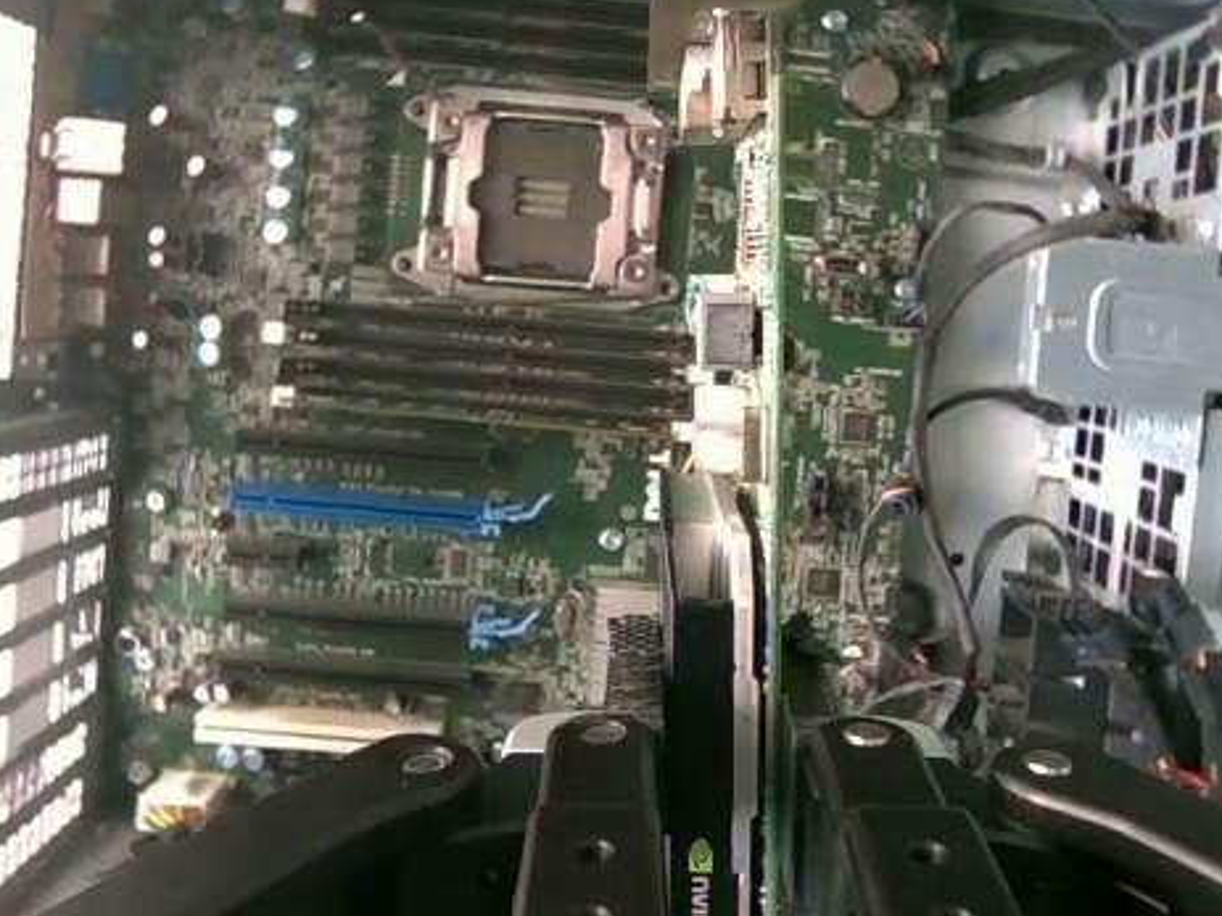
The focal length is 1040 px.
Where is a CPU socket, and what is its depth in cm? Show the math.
Pixel: (545, 186)
Opposite edges: (426, 194), (661, 194)
Span in the image = 661 - 426 = 235 px
Real span: about 8.4 cm
Depth = focal length * real span / span in the image = 1040 * 8.4 / 235 = 37.2 cm
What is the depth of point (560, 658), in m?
0.380
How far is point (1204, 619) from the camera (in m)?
0.295
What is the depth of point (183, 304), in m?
0.356
